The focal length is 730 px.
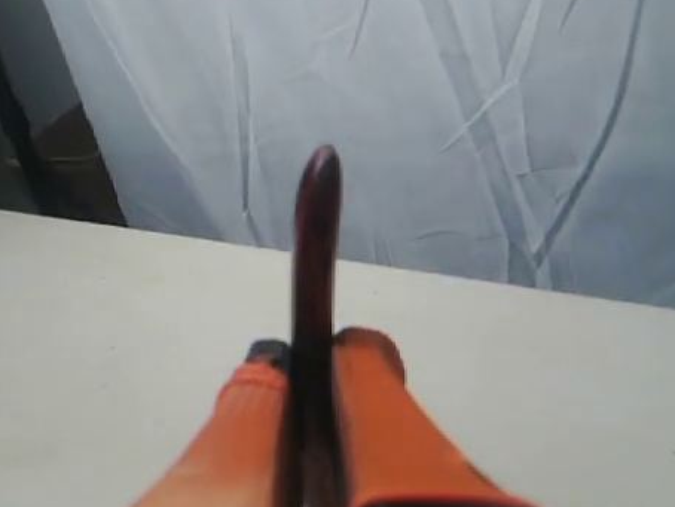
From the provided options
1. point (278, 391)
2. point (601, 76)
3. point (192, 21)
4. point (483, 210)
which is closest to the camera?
point (278, 391)

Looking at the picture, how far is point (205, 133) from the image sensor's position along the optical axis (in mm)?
691

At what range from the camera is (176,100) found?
687mm

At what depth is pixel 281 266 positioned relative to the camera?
50.0 centimetres

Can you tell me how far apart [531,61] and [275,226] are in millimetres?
312

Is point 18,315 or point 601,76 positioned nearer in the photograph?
point 601,76

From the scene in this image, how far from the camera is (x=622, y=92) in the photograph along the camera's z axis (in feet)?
1.503

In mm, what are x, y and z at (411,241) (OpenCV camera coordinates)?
(63, -10, 630)

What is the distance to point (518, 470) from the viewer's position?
314 mm

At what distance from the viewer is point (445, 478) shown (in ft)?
0.251

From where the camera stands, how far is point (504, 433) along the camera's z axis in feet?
1.089

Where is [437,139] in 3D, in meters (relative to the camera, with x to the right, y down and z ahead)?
(0.076, -0.087, 0.555)

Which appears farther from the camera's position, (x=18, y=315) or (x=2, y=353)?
(x=18, y=315)

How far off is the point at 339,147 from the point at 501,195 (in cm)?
14.2

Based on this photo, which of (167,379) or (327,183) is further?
(167,379)

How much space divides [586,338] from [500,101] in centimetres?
20.1

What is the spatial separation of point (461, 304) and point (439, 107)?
183 millimetres

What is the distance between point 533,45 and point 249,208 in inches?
13.23

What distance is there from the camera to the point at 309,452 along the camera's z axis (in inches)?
3.92

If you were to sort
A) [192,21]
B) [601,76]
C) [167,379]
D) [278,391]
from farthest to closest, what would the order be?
[192,21] > [601,76] > [167,379] > [278,391]

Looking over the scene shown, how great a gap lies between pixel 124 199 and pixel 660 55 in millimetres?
589

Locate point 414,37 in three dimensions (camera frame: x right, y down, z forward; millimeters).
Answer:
(55, -154, 517)

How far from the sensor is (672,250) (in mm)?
502
